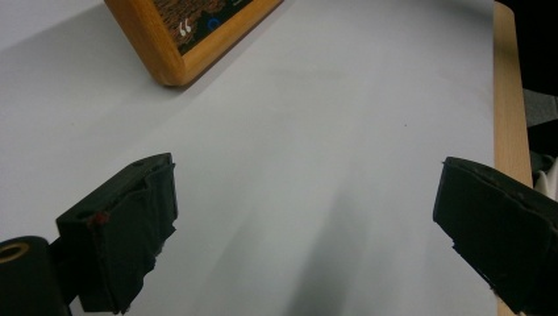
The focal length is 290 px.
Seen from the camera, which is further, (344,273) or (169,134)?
(169,134)

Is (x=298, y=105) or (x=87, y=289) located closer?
(x=87, y=289)

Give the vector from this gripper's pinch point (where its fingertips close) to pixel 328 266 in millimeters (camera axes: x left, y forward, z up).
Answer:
(-13, 18, -42)

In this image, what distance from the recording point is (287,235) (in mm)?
137

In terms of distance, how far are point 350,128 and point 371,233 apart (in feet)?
0.232

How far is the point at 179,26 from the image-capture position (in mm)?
167

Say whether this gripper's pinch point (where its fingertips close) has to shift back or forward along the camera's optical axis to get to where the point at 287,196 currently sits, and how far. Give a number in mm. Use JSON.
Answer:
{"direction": "forward", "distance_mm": 36}

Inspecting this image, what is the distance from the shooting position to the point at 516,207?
0.207 ft

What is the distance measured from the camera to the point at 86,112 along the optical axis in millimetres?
162

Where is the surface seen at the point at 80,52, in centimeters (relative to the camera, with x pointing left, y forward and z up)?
(13.4, 19.1, 7.2)

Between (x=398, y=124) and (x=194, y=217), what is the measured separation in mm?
144

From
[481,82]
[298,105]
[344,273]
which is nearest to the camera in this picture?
[344,273]

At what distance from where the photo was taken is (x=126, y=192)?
0.068 metres

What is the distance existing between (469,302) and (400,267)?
33 mm

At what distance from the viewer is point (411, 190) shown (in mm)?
163

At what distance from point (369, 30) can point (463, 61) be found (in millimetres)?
89

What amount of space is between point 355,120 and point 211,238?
0.119 m

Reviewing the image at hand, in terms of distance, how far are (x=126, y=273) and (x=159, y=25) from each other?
13.2cm

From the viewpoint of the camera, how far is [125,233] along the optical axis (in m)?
0.066

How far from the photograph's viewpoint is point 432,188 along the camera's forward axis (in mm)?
166

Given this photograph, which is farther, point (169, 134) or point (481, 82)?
point (481, 82)

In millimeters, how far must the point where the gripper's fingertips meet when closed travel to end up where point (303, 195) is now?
40

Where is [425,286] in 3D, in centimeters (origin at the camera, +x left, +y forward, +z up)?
(-6.8, 13.2, -6.0)

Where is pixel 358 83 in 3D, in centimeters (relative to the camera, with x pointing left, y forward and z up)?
(-6.0, 21.4, 5.6)

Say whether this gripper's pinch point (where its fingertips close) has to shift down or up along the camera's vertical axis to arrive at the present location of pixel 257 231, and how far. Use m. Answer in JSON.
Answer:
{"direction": "down", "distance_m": 0.027}

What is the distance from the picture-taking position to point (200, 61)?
181mm

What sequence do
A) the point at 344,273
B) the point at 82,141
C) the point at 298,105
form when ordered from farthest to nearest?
the point at 298,105 > the point at 82,141 > the point at 344,273
